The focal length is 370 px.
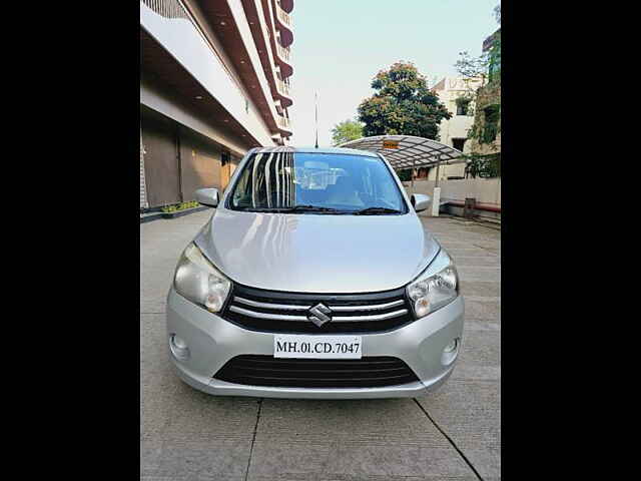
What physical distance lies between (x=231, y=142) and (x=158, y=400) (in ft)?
65.8

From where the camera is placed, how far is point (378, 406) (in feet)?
6.70

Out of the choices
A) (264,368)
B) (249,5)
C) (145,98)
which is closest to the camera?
(264,368)

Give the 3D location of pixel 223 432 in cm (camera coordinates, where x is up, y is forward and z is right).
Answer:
(-95, 182, -48)

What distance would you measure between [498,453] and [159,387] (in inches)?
74.1

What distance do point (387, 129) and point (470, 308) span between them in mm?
23367

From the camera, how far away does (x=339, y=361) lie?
1606 mm

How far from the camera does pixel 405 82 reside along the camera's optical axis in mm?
25906

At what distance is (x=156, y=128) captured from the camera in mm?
11289

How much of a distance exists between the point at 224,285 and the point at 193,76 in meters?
9.10

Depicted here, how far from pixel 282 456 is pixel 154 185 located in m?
10.9

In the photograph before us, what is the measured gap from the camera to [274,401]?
2.08 meters

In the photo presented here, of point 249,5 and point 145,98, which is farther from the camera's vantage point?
point 249,5

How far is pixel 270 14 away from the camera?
29344 mm

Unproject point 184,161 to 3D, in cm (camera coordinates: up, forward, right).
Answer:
(303, 1408, -523)

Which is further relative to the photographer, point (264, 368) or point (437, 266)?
point (437, 266)

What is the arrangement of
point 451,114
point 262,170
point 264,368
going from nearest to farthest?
point 264,368, point 262,170, point 451,114

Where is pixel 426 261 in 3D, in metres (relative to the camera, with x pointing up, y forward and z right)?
(-0.11, 1.91, 0.55)

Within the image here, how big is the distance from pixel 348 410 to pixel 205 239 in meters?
1.23

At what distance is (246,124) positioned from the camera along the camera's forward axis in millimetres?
18406

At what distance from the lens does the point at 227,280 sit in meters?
1.69

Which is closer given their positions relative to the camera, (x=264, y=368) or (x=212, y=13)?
(x=264, y=368)

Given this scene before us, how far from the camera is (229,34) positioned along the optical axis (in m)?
16.1
